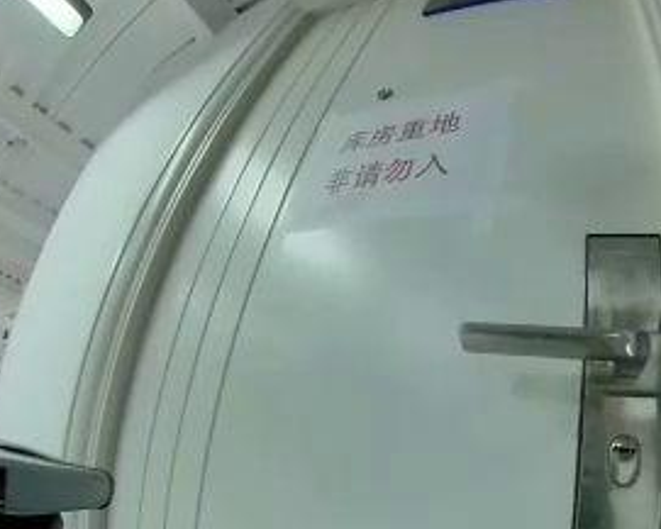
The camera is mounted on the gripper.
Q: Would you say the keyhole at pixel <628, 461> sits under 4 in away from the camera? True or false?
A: false
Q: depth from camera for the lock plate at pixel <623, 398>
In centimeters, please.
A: around 19.7 cm
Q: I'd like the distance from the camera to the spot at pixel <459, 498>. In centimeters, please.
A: around 24.5 cm
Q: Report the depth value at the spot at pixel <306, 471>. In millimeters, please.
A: around 352 mm
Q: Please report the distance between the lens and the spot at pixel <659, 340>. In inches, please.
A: around 7.9 in
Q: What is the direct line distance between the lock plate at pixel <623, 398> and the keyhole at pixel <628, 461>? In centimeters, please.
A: around 5.0 cm
